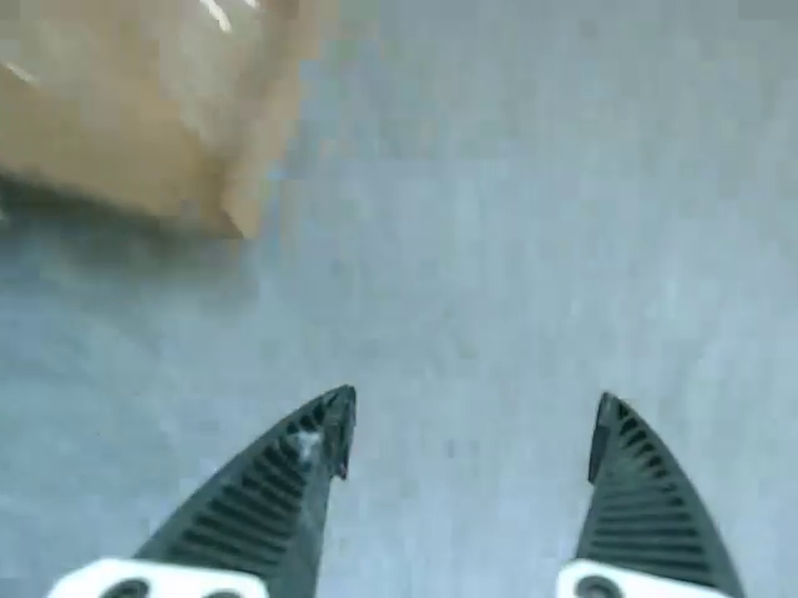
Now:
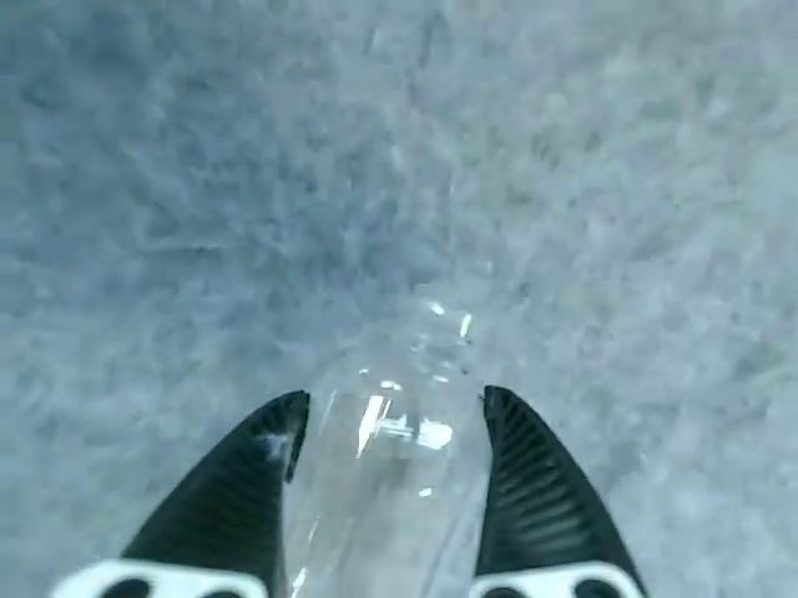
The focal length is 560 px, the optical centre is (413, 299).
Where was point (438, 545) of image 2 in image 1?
[506, 522]
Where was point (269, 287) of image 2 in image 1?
[405, 366]
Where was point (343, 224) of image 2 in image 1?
[441, 330]
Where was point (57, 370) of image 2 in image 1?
hidden
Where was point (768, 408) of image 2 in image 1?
[687, 424]
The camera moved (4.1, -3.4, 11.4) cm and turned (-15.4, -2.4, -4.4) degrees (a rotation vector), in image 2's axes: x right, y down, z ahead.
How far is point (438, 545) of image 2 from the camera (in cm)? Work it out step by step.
Same point in image 1: (506, 522)
Lens distortion: small
Without the rotation = (506, 522) rotated by (15.4, 2.4, 4.4) degrees = (512, 369)
Parallax in y = 369 - 545 = -176 px
Pixels from centre = 369 - 299 = 70 px
Depth = (focal length · move down - pixels from centre · move ahead) / parallax = (560 · (-3.4) - 70 · 11.4) / (-176) = (-1904 - 798) / (-176) = -2702 / (-176) = 15.4 cm
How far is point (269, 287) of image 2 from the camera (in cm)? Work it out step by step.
Same point in image 1: (405, 366)
Lens distortion: small
Without the rotation = (405, 366) rotated by (15.4, 2.4, 4.4) degrees = (429, 215)
Parallax in x = 429 - 269 = 160 px
Pixels from centre = 429 - 413 = 16 px
Depth = (focal length · move right - pixels from centre · move ahead) / parallax = (560 · 4.1 - 16 · 11.4) / 160 = (2296 - 182.4) / 160 = 2113.6 / 160 = 13.2 cm
